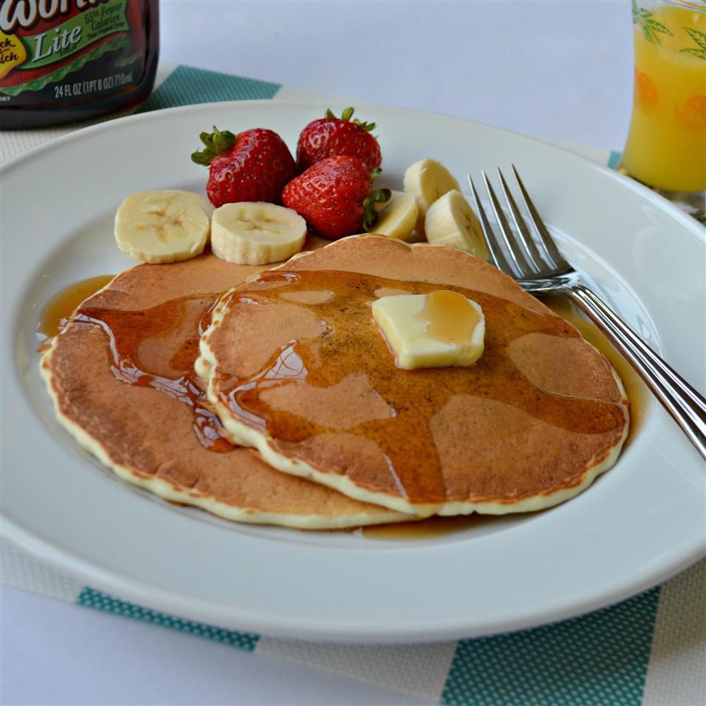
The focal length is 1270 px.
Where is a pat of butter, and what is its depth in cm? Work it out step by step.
Location: (432, 328)
Opposite edges: (373, 318), (483, 337)
Span in the image = sqrt((483 - 373)^2 + (337 - 318)^2) = 112 px
True span: about 3.1 cm
Depth = focal length * true span / span in the image = 1270 * 3.1 / 112 = 35.2 cm
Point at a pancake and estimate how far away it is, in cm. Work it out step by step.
Location: (411, 418)
Opposite edges: (202, 338), (626, 435)
Span in the image = sqrt((626 - 202)^2 + (435 - 338)^2) = 435 px
True span: about 11.9 cm
Depth = focal length * true span / span in the image = 1270 * 11.9 / 435 = 34.7 cm
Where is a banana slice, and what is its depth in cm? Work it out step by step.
Location: (256, 232)
Opposite edges: (211, 232), (306, 232)
Span in the image = 306 - 211 = 95 px
True span: about 3.0 cm
Depth = focal length * true span / span in the image = 1270 * 3.0 / 95 = 40.1 cm
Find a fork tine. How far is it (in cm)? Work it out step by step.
Location: (541, 228)
Opposite edges: (512, 165), (562, 268)
Span in the image = sqrt((562 - 512)^2 + (268 - 165)^2) = 114 px
True span: about 3.9 cm
Depth = focal length * true span / span in the image = 1270 * 3.9 / 114 = 43.4 cm
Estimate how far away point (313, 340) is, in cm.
35.6
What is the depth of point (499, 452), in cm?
33.7
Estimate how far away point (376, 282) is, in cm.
38.4
